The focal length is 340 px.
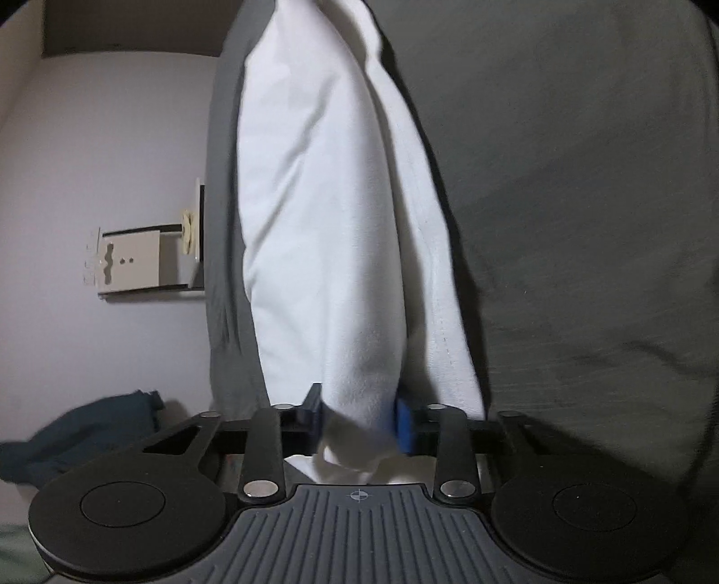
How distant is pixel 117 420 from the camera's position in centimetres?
97.5

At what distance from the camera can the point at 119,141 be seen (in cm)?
150.8

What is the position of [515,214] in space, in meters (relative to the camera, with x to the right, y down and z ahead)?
(0.057, -0.034, 0.107)

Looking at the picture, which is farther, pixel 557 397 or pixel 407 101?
pixel 407 101

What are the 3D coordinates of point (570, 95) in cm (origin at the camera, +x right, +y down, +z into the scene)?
(7.4, -7.4, 8.1)

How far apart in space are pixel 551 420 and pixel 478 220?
0.078 meters

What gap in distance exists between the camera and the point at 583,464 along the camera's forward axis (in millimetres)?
60

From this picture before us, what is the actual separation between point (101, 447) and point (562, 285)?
1.345 m

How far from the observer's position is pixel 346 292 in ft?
0.412

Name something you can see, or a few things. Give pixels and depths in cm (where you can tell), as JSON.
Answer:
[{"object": "dark grey sheet", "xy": [561, 179], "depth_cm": 9.1}, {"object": "white garment", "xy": [324, 202]}]

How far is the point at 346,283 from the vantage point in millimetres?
126

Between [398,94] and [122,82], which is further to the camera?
[122,82]

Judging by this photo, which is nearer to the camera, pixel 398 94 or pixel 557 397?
pixel 557 397

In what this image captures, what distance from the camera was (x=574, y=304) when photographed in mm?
92

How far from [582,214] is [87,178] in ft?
7.216

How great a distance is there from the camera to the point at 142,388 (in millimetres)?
1350

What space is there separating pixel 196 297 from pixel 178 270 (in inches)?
6.59

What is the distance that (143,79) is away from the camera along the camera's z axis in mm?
1644
